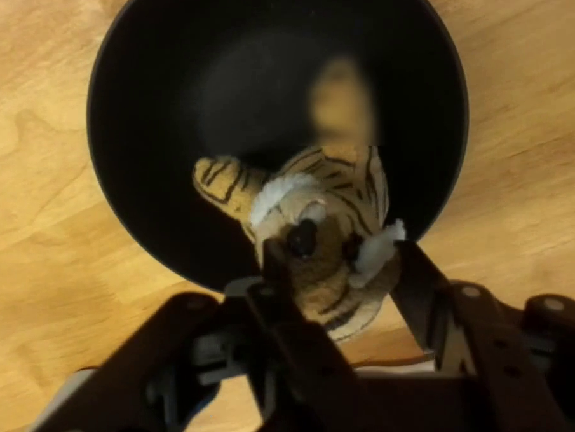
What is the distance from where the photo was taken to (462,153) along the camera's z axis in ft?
0.68

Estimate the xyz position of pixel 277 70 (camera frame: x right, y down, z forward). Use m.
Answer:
(-0.006, -0.080, 0.256)

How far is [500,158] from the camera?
0.28m

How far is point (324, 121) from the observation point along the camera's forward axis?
0.27 m

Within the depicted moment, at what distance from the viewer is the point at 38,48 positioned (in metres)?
0.26

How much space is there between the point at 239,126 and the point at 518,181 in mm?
169

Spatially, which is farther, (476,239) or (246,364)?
(476,239)

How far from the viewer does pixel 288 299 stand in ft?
0.40

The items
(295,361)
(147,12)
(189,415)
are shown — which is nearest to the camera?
(295,361)

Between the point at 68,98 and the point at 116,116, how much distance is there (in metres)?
0.07

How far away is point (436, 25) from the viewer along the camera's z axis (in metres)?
0.19

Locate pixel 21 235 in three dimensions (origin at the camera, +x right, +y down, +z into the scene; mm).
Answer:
(-185, 14, 311)

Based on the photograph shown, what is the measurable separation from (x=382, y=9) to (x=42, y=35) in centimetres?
18.4

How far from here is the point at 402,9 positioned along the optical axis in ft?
0.65

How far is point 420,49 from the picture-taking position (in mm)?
206

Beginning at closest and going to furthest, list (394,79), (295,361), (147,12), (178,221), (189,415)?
(295,361), (189,415), (147,12), (394,79), (178,221)

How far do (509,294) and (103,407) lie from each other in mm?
304

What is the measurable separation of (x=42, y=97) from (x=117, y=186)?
8.9cm

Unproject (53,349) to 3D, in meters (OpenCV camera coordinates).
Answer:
(-0.186, 0.106, 0.358)

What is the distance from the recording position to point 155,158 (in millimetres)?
256

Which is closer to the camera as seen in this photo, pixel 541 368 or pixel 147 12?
pixel 541 368

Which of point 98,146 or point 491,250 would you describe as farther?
point 491,250

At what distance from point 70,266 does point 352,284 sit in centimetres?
24.0
